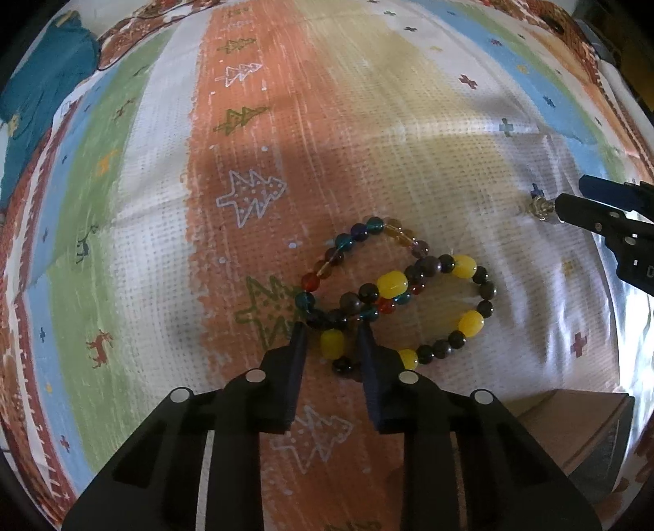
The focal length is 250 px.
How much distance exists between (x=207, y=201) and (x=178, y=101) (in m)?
0.125

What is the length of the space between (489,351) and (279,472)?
0.130 meters

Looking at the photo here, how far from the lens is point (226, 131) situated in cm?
14.3

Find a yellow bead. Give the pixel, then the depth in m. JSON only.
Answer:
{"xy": [332, 344], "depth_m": 0.110}

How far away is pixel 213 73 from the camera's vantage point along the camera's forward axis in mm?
159

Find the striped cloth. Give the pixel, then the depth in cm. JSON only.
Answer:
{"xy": [368, 135], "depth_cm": 13.9}

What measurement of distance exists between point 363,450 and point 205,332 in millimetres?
102

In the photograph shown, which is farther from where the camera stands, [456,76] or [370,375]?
[456,76]

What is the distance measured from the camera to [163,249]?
12.5 centimetres

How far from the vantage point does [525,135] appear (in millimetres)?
138

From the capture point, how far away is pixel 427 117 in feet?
0.457

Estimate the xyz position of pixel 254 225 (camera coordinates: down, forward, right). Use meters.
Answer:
(-0.024, 0.129, -0.041)

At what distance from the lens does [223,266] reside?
12.4cm

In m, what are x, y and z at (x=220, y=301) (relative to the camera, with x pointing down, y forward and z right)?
(0.016, 0.120, -0.057)

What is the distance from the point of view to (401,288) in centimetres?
11.3

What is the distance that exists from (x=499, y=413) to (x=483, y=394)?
0.40 inches

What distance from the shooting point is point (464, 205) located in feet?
0.423

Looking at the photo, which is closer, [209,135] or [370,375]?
[370,375]

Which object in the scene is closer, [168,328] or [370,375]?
[370,375]
